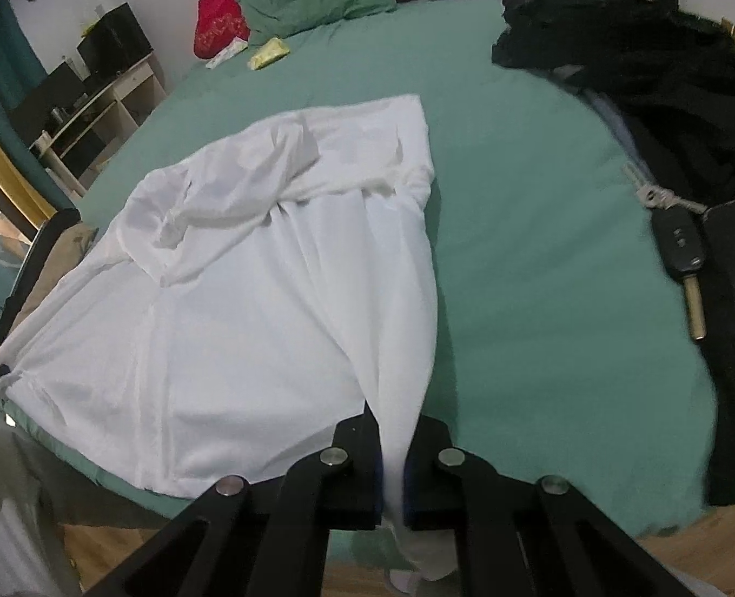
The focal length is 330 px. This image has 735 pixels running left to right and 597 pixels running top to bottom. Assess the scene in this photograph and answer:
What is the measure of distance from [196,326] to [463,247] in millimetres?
198

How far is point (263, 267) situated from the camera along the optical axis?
0.229 meters

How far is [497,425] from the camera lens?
0.158 metres

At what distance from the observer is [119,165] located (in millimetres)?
674

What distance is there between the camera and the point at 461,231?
0.765 feet

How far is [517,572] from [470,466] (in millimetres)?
35

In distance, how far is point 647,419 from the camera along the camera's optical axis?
13.0 centimetres

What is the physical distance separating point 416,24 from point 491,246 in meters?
0.727

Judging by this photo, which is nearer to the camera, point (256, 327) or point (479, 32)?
point (256, 327)

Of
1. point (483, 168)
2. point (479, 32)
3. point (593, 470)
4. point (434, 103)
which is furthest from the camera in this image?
point (479, 32)

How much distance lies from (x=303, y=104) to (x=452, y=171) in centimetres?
30.6

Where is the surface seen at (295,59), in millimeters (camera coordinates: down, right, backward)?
(-573, -182, -635)

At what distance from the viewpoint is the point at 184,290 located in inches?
9.62

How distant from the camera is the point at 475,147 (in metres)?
0.279

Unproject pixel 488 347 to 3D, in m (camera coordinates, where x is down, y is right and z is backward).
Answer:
(0.029, 0.071, -0.185)

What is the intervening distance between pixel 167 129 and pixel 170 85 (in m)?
1.610

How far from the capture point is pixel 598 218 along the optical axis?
0.674 feet

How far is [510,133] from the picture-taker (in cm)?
27.8

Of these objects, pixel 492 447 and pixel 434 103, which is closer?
pixel 492 447

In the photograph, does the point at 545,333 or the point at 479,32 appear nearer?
the point at 545,333

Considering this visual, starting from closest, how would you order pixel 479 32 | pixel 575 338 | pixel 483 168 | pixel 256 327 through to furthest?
pixel 575 338 → pixel 256 327 → pixel 483 168 → pixel 479 32

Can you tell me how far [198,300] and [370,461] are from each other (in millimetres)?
203

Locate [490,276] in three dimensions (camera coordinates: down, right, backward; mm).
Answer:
(-15, 81, -209)
